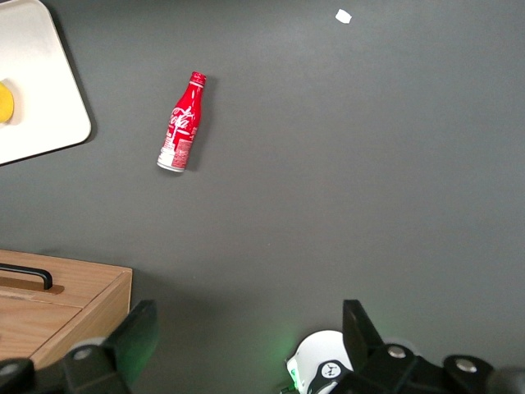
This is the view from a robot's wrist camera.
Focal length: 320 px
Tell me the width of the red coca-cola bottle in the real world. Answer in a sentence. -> From the image, the width of the red coca-cola bottle is estimated at 5.0 cm.
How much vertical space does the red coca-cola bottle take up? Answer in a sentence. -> The red coca-cola bottle stands 5.4 cm high.
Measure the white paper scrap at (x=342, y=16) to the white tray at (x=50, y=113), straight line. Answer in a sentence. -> In the real scene, the white paper scrap at (x=342, y=16) and the white tray at (x=50, y=113) are separated by 60.5 cm, point to point.
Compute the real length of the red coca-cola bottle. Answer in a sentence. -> At full length, the red coca-cola bottle measures close to 18.9 cm.
